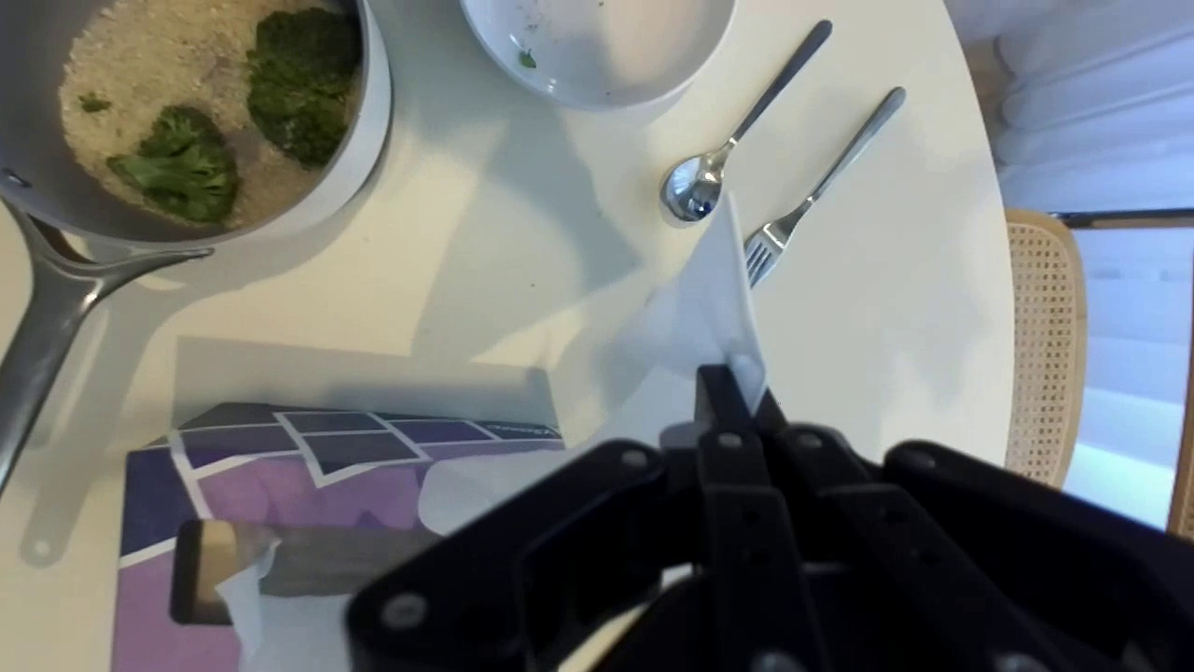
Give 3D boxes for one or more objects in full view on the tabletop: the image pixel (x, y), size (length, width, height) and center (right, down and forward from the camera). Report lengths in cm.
- silver spoon: [690, 190], [18.0, 3.6, 2.4], [11.2, -15.0, 48.4] cm

